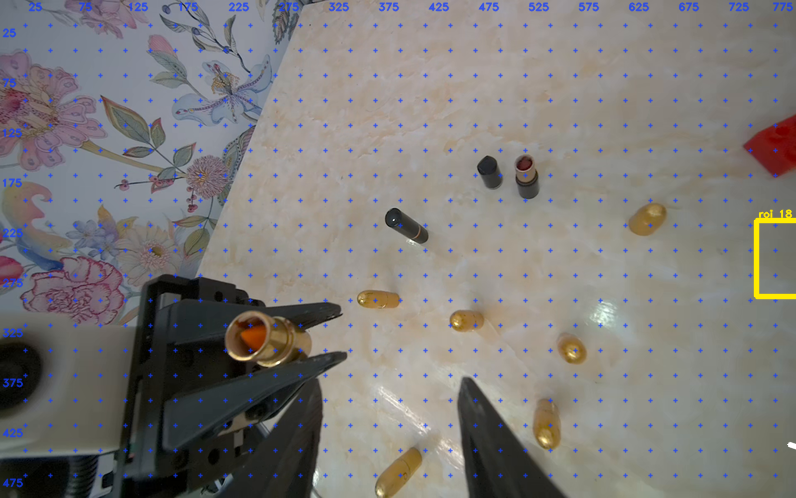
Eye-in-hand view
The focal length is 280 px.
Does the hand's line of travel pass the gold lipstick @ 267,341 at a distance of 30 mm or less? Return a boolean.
False
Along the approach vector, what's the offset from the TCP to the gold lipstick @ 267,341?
21 mm.
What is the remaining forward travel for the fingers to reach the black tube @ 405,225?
201 mm.
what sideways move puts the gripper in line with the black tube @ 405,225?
15 mm to the right.
